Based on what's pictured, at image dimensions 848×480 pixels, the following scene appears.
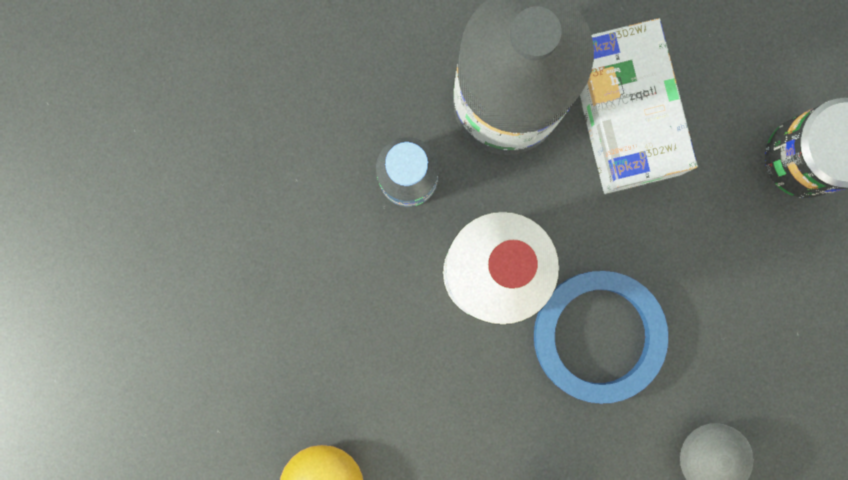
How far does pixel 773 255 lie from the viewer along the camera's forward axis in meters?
1.17

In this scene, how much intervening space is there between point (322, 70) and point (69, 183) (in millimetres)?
226

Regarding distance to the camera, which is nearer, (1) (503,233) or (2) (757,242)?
(1) (503,233)

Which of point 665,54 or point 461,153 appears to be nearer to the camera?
point 665,54

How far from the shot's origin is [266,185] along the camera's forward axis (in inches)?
46.27

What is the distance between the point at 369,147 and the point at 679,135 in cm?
25.1

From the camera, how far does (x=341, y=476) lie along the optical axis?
111.1cm

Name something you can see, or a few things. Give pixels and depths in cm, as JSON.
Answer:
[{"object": "bottle", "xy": [501, 268], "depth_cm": 87.1}]

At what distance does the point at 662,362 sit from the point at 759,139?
7.89 inches

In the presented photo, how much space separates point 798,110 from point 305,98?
1.321ft

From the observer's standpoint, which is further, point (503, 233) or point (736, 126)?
point (736, 126)

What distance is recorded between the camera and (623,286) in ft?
3.77

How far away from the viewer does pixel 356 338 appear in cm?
117.0

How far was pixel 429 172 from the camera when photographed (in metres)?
1.06

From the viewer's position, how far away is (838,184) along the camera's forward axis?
1056 mm

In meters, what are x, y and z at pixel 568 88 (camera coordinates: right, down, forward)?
(0.093, -0.098, 0.929)

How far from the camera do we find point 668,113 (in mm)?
1099

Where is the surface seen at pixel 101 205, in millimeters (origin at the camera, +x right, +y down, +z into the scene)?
(-263, -28, 1175)
